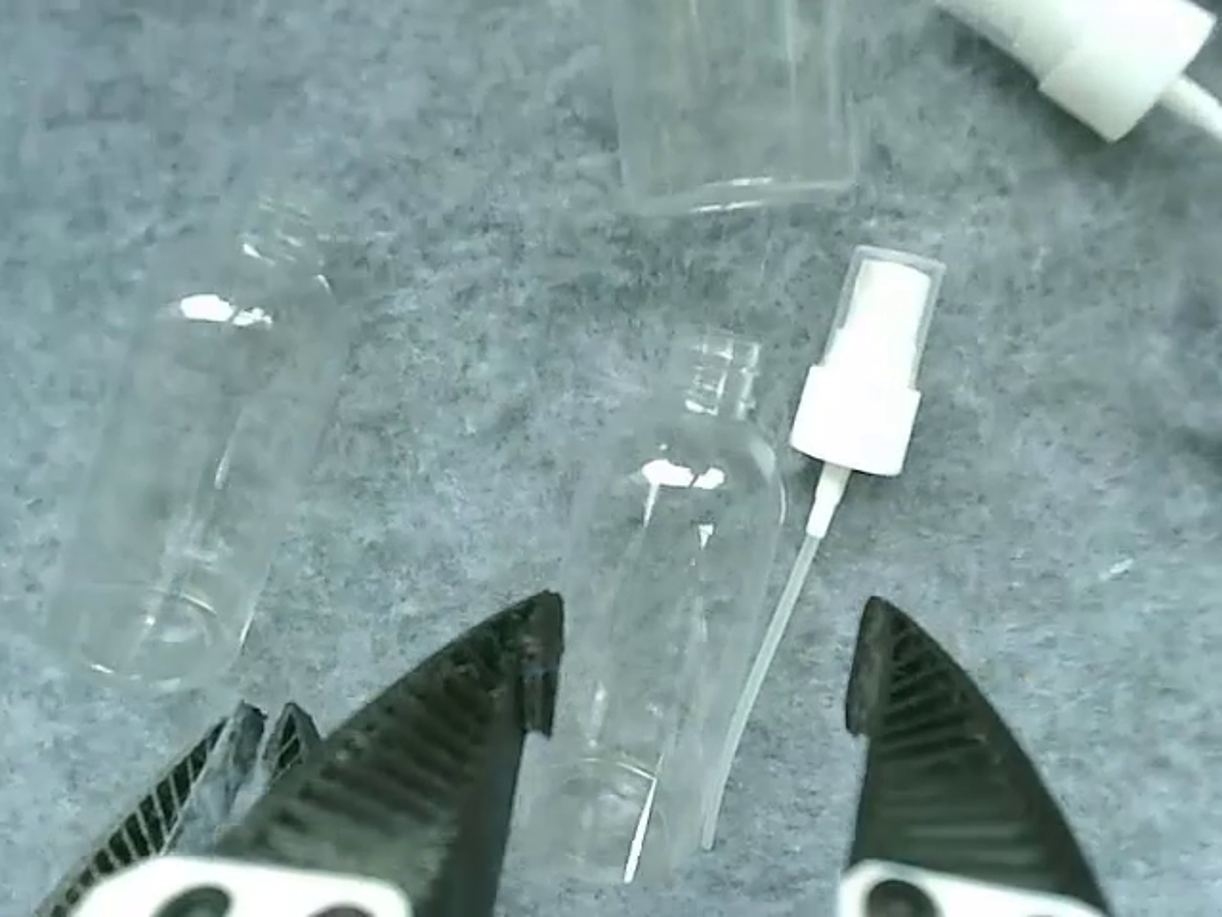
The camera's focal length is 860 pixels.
In reality, the bottle near (680,495) is 1.8 inches wide.
